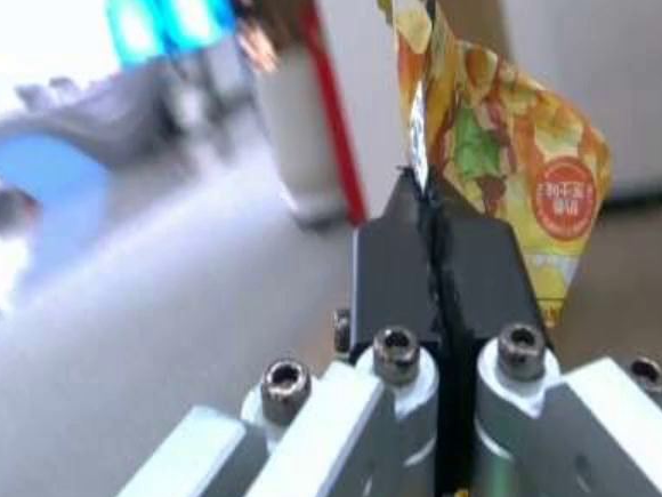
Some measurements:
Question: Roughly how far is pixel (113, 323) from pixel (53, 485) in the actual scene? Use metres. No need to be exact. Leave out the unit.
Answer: 0.9

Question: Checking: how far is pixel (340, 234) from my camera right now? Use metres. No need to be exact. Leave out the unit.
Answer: 2.1

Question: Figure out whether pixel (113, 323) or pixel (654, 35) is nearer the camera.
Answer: pixel (654, 35)

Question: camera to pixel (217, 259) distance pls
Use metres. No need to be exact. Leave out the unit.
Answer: 2.5

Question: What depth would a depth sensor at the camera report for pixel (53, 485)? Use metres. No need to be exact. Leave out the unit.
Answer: 1.4

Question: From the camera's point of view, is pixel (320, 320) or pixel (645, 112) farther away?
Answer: pixel (320, 320)

